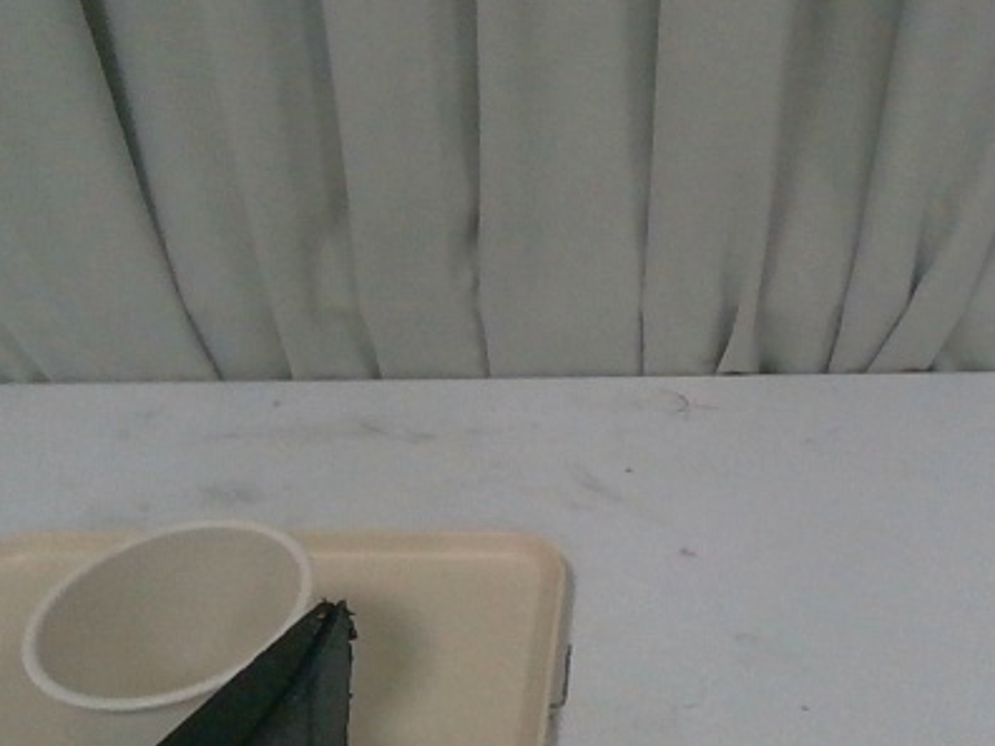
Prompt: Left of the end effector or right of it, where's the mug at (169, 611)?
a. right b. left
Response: b. left

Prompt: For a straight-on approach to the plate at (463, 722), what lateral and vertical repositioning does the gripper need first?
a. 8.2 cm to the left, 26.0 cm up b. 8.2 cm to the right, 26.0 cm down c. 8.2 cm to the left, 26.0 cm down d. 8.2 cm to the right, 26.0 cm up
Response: c. 8.2 cm to the left, 26.0 cm down

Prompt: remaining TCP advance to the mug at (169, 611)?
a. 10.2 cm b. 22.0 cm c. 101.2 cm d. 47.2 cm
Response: b. 22.0 cm

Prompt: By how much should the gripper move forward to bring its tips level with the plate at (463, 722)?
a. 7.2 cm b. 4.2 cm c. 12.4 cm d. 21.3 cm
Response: d. 21.3 cm

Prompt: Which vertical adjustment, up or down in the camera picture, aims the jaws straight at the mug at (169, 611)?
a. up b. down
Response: b. down

